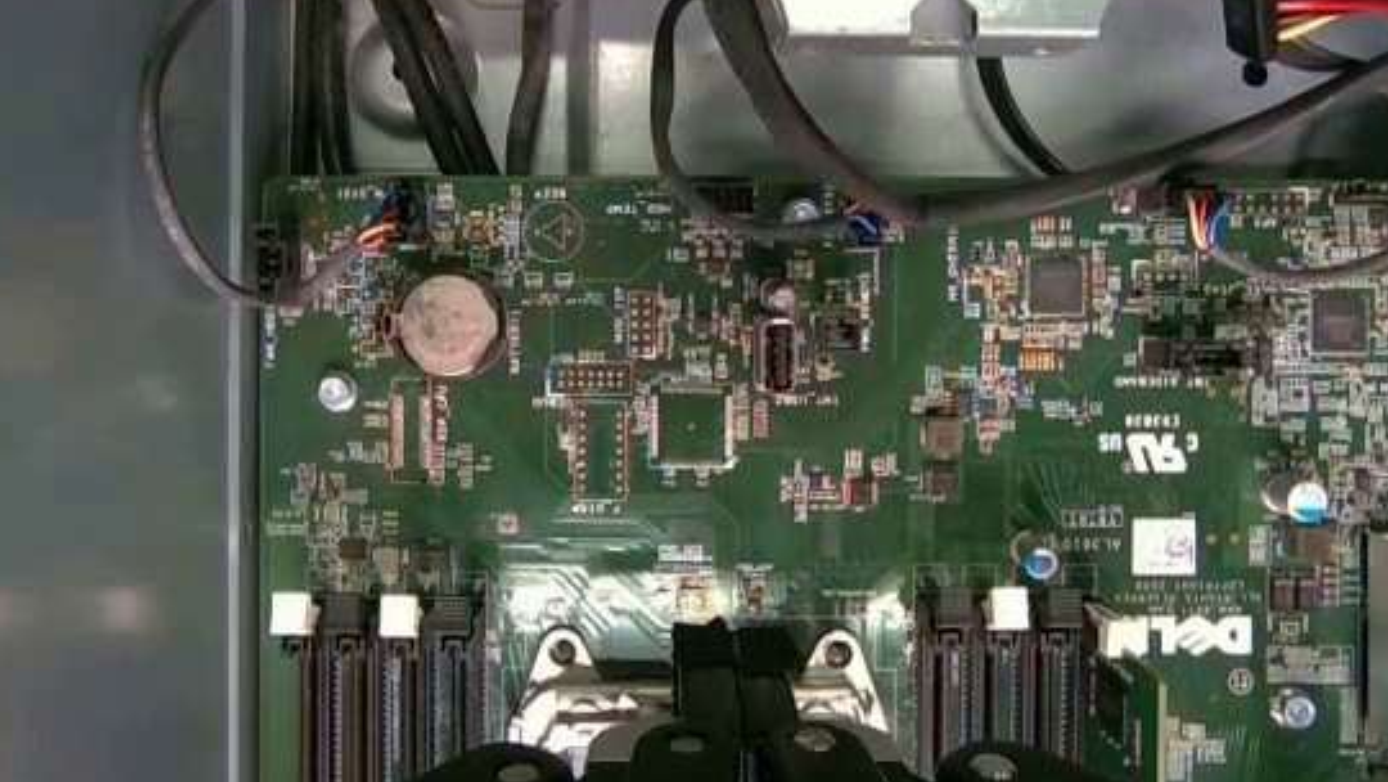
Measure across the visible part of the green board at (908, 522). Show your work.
Physical size ≈ 22.6 cm
Opposite edges: (264, 506), (1366, 534)
Size in the image = √((1366 − 264)² + (534 − 506)²) = 1102 px
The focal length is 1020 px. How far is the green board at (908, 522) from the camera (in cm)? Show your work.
Distance = focal length × physical size ÷ size in the image = 1020 × 22.6 ÷ 1102 = 20.9 cm
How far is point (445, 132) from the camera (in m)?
0.217
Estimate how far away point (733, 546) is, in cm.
20.7
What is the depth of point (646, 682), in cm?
20.2
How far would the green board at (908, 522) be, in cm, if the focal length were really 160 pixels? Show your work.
Distance = focal length × physical size ÷ size in the image = 160 × 22.6 ÷ 1102 = 3.3 cm
